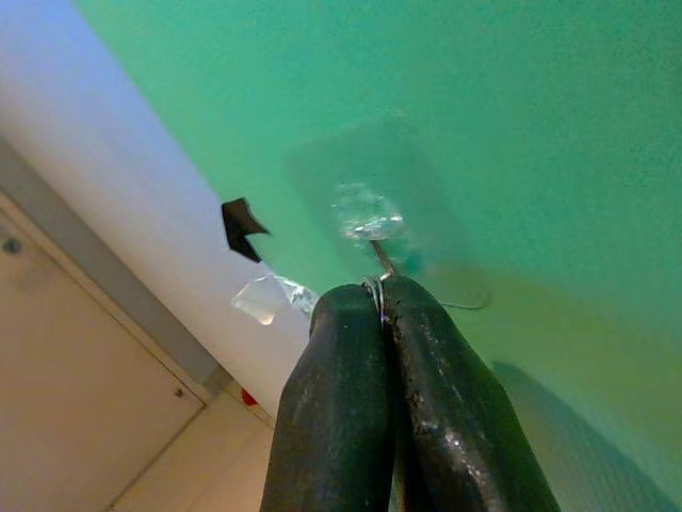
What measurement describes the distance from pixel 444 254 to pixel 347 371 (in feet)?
0.175

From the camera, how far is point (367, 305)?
81 mm

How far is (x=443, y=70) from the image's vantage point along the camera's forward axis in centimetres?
7.4

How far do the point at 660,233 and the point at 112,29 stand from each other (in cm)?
17.0

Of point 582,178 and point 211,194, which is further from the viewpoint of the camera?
point 211,194

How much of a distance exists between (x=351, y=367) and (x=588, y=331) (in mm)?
59

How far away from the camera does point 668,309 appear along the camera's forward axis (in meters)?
0.075

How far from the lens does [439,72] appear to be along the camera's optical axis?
0.074 metres

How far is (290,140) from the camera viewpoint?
0.119 m

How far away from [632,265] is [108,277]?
1.048 meters

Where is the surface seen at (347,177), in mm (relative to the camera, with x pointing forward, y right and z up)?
(113, 2, 20)

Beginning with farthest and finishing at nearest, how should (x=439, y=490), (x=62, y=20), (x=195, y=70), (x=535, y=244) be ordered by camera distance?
(x=62, y=20) > (x=195, y=70) > (x=535, y=244) > (x=439, y=490)

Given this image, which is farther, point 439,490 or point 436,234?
point 436,234

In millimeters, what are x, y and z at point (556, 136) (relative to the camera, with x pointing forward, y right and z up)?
(68, 35, 19)

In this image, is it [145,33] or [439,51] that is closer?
[439,51]

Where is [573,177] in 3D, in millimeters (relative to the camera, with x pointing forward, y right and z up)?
(71, 39, 13)

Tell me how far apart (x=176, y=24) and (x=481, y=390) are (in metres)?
0.120

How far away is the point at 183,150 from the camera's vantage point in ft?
0.599

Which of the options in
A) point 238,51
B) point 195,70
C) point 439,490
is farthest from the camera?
point 195,70

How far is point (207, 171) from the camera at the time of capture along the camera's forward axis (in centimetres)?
18.0

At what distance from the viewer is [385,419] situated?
0.197ft

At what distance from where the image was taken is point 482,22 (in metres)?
0.064
